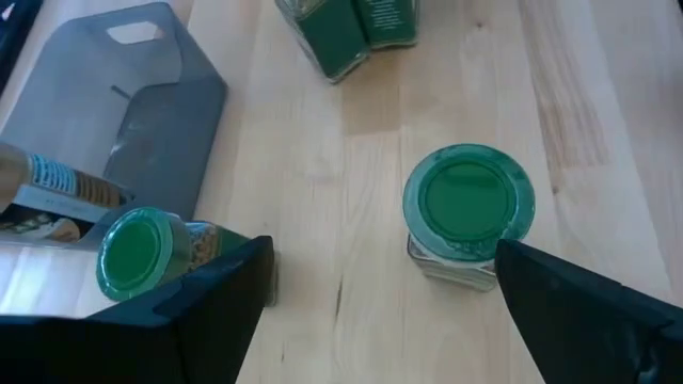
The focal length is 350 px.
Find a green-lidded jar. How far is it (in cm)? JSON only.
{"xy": [467, 193], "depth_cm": 12.0}
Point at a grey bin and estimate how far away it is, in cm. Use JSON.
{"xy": [117, 111], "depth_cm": 35.0}
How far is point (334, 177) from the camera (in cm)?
26.0
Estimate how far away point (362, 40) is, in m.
0.27
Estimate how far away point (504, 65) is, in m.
0.25
